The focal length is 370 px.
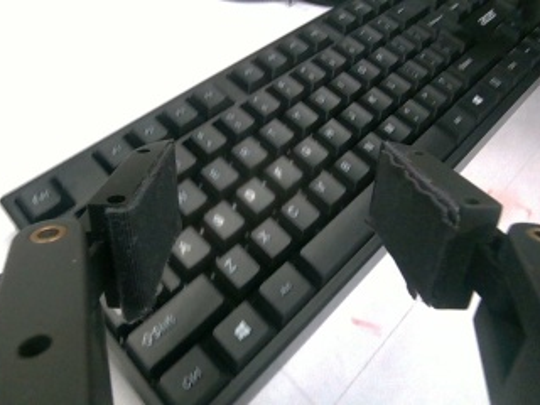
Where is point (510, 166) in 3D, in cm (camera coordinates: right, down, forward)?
(14.0, -2.1, 22.0)

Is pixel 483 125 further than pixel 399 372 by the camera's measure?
Yes

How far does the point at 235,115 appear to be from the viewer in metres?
0.186

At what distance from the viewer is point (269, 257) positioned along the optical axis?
0.496ft

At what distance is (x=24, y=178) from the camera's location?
17.6 cm

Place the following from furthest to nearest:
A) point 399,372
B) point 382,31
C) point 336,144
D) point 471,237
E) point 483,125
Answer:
point 382,31, point 483,125, point 336,144, point 399,372, point 471,237

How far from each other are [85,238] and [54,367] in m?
0.030

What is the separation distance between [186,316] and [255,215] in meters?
0.051

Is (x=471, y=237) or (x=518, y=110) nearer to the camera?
(x=471, y=237)

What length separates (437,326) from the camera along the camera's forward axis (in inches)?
6.46

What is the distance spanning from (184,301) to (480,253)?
10.0 cm

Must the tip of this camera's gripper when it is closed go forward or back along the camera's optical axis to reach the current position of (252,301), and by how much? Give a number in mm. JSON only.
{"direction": "forward", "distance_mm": 36}

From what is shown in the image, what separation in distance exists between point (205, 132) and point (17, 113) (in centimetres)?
11.1

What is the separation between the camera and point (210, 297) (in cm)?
13.9

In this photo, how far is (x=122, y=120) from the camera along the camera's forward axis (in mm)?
202

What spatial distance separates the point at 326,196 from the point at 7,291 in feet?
0.431

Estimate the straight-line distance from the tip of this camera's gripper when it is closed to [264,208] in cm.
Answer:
5.4

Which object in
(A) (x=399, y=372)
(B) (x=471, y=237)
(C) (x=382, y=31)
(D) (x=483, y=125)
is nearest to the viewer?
(B) (x=471, y=237)

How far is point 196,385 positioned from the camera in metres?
0.124

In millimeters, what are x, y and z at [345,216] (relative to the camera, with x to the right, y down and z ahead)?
(33, 6, 166)

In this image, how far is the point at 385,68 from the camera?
0.724ft

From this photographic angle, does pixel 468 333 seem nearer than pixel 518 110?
Yes

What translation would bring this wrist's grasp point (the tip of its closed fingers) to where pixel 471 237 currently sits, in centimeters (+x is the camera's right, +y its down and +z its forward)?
(4.4, 1.2, -2.7)

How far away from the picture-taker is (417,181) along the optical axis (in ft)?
0.305

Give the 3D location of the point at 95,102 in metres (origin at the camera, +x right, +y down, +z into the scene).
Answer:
(-0.101, -0.058, 0.206)

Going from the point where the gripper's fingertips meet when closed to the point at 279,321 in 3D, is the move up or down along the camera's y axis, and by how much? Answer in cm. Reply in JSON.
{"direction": "down", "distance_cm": 5.0}

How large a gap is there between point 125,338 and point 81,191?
6.8 cm
